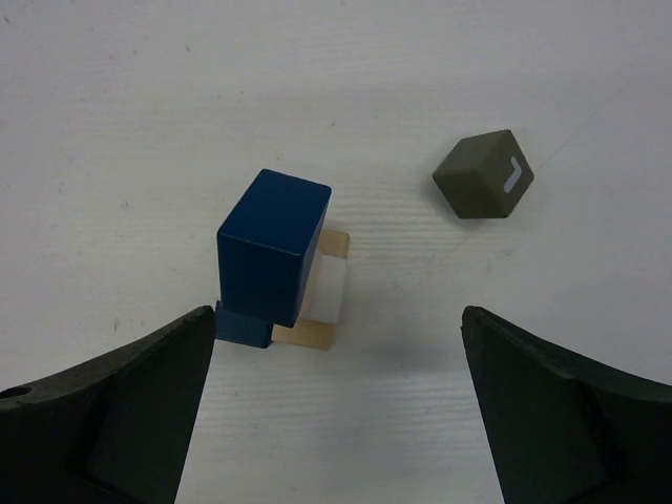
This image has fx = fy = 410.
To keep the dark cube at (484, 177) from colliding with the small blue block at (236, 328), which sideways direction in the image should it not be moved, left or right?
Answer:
Left
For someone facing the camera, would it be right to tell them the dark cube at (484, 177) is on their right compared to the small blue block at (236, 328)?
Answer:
No
